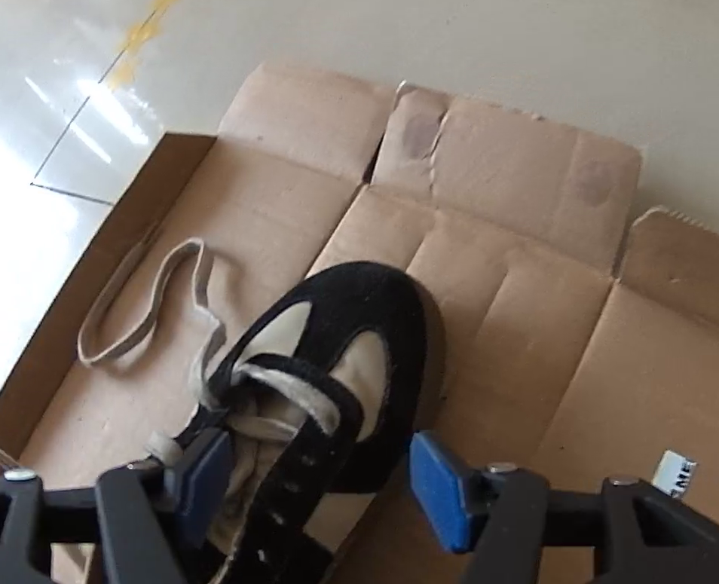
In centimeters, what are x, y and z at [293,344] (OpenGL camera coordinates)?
(-2.8, -2.3, -23.9)

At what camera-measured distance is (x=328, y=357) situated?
0.757ft

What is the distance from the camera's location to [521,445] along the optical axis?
0.240 metres

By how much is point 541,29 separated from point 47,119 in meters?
0.482

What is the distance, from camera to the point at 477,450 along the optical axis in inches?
9.66

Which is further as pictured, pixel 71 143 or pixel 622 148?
pixel 71 143

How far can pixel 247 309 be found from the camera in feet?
1.038

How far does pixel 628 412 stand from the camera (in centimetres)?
23.0

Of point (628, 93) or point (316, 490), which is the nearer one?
point (316, 490)

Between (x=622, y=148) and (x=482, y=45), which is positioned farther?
(x=482, y=45)

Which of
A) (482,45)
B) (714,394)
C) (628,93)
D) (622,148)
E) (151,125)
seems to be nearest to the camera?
(714,394)

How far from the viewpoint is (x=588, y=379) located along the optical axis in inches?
9.54

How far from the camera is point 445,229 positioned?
297mm

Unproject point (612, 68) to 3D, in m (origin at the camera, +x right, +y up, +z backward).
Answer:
(0.164, 0.143, -0.315)

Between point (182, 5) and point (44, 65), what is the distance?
8.39 inches

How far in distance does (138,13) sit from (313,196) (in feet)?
1.291

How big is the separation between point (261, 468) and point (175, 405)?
0.117 meters

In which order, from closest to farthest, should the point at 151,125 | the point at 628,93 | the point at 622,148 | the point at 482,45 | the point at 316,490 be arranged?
the point at 316,490
the point at 622,148
the point at 628,93
the point at 482,45
the point at 151,125

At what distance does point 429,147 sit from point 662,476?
0.207 m

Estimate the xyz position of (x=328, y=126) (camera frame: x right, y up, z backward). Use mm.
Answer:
(-19, 104, -343)

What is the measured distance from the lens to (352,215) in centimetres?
32.0

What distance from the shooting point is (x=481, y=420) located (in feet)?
0.823

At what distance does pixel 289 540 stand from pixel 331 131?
0.813ft
